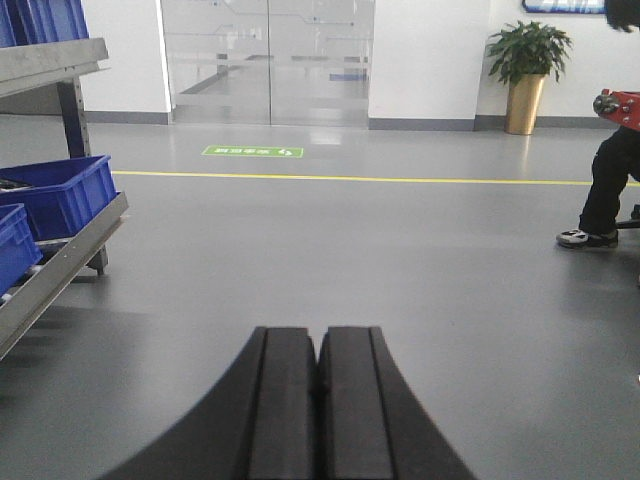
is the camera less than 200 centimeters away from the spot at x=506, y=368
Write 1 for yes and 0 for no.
1

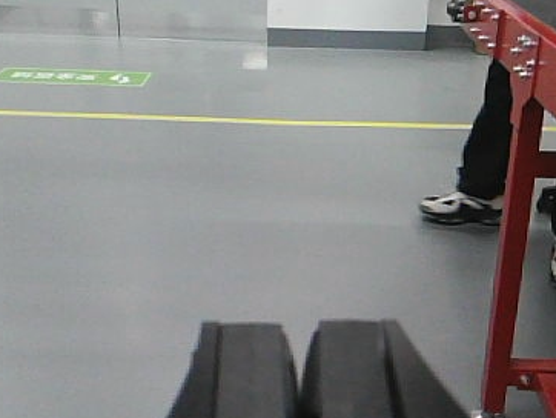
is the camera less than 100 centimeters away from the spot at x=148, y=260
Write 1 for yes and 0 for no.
0

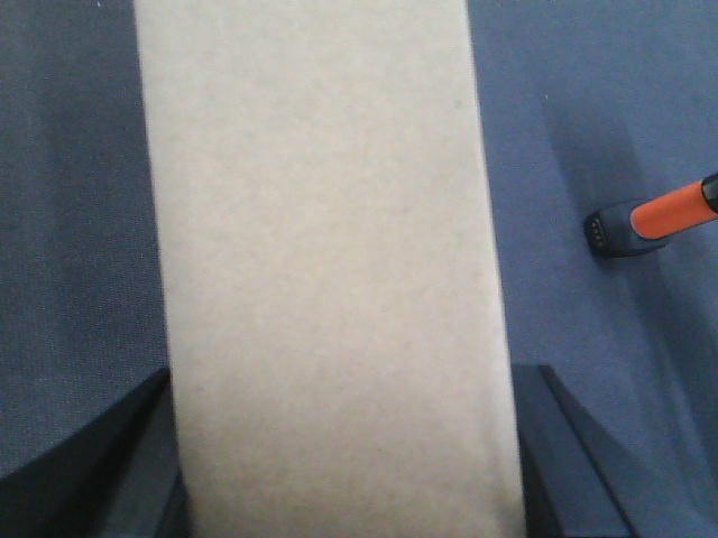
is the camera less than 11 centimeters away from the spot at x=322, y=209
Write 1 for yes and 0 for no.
1

